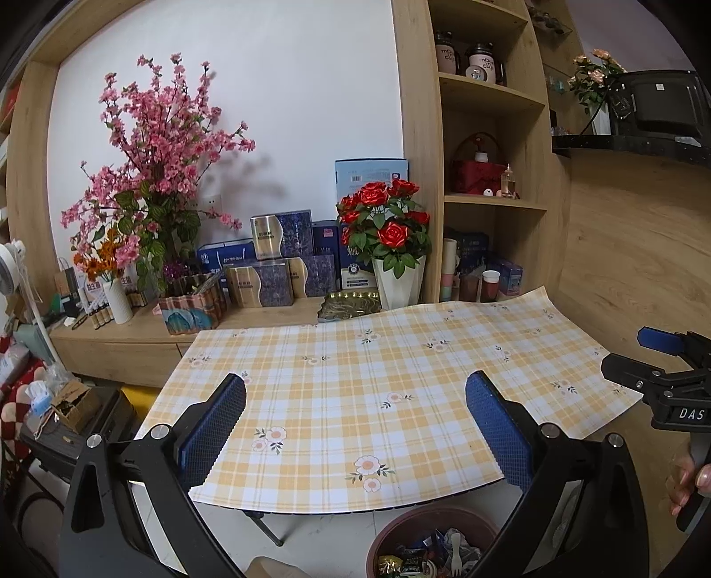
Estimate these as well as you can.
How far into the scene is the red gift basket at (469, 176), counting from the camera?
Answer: 88.3 cm
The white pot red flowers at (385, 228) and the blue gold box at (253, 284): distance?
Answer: 52.0 cm
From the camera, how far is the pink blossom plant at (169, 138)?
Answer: 74.7 cm
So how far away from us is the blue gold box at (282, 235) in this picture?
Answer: 91.7 cm
